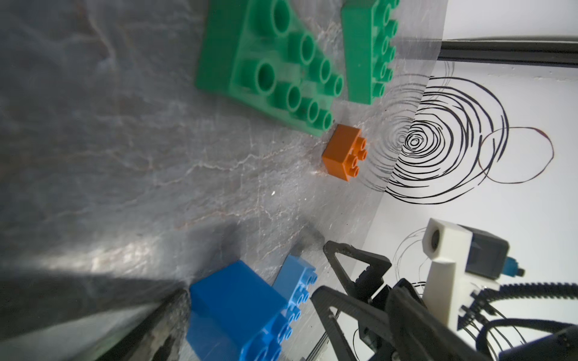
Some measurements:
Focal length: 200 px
How far in front of the end effector tip, along its axis, is the green brick seen at x=266, y=72? Use centimeters.
It's 0.8 cm.
Sideways move to line up with the green brick seen at x=266, y=72, please. Use centimeters.
Roughly 0.7 cm left for the green brick seen at x=266, y=72.
